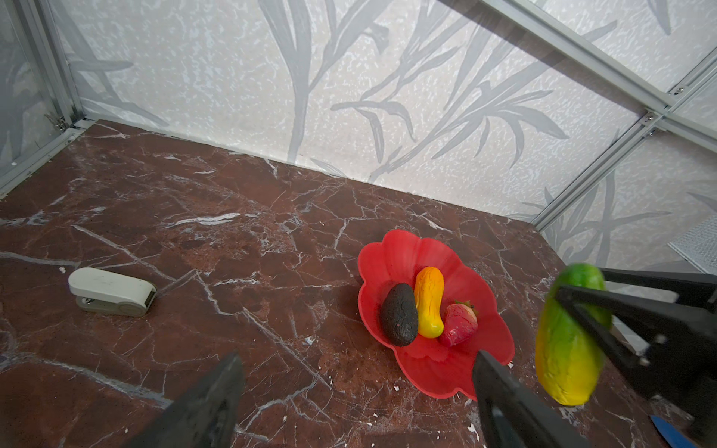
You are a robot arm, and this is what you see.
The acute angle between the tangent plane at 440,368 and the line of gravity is 60°.
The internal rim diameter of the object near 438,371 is 23.2cm.
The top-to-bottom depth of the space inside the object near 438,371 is 4.5cm.
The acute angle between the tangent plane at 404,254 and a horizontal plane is 46°.
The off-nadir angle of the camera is 51°.
